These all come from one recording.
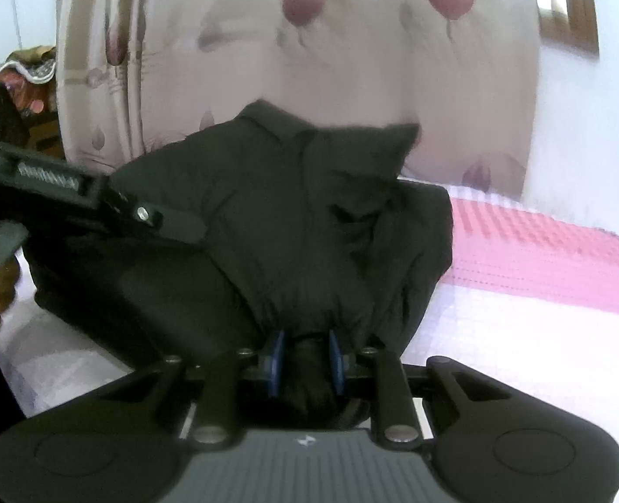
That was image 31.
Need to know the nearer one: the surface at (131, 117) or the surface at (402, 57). the surface at (402, 57)
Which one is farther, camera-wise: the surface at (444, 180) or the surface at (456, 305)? the surface at (444, 180)
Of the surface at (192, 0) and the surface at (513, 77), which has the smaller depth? the surface at (513, 77)
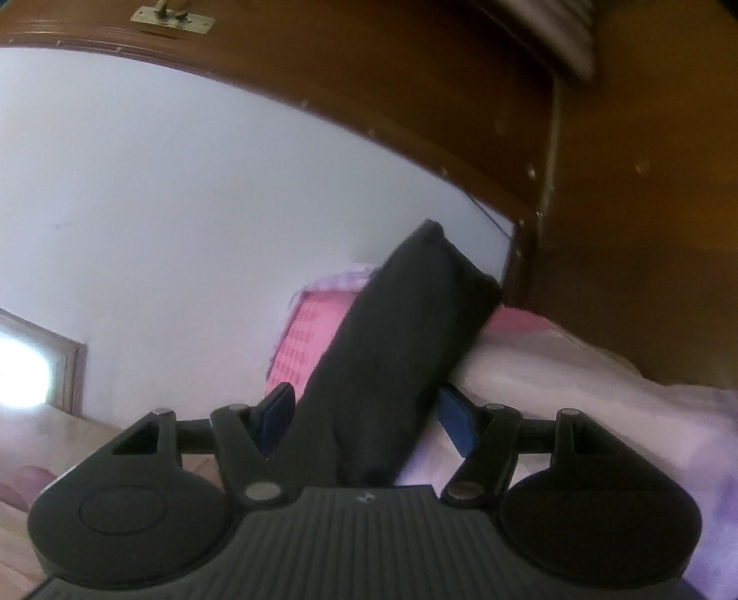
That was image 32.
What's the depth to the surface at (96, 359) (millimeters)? around 387 millimeters
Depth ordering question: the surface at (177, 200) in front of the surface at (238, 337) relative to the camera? yes
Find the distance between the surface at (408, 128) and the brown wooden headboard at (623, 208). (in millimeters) around 389 millimeters
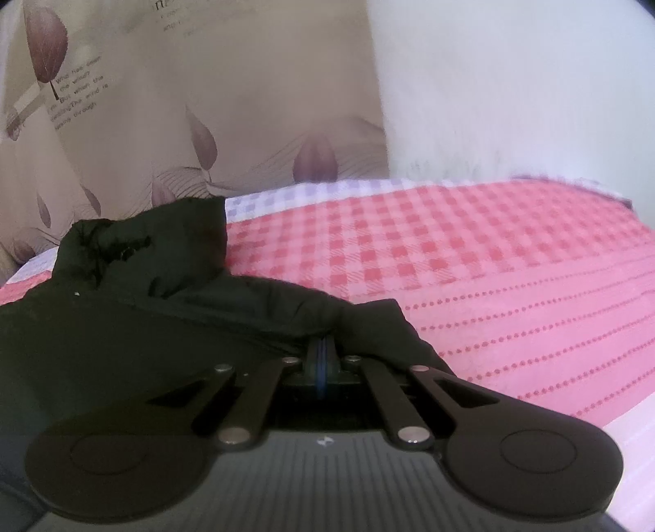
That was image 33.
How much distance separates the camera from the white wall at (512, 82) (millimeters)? around 268 millimeters
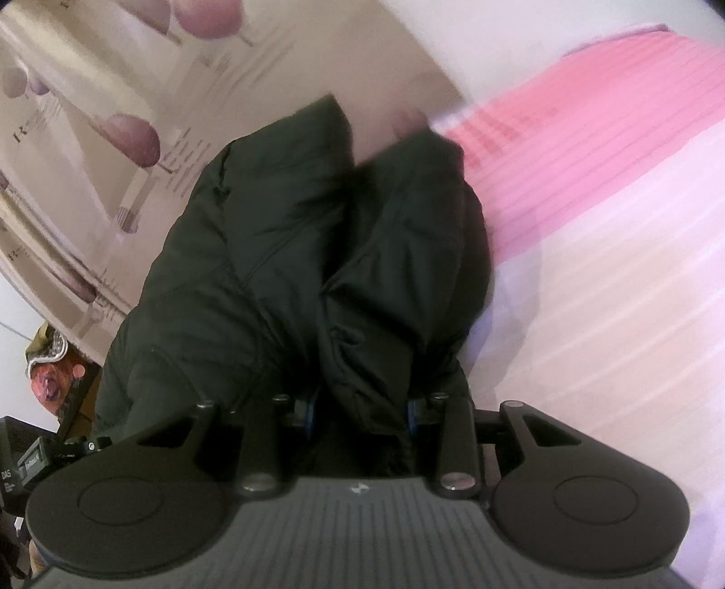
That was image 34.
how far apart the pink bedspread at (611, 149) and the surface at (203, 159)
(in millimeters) around 514 millimeters
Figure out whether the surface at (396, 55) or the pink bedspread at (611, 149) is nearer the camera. the pink bedspread at (611, 149)
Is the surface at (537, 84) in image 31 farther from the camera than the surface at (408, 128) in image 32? no
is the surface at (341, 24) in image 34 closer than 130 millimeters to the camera no
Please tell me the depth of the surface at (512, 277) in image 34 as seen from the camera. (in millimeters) around 159 millimeters
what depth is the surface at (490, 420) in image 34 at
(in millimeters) around 85 millimeters
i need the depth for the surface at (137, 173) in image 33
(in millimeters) around 369 millimeters
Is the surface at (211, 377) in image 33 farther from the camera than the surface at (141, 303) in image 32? no
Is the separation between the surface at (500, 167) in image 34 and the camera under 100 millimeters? no
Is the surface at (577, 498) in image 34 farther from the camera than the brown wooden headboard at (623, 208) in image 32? no
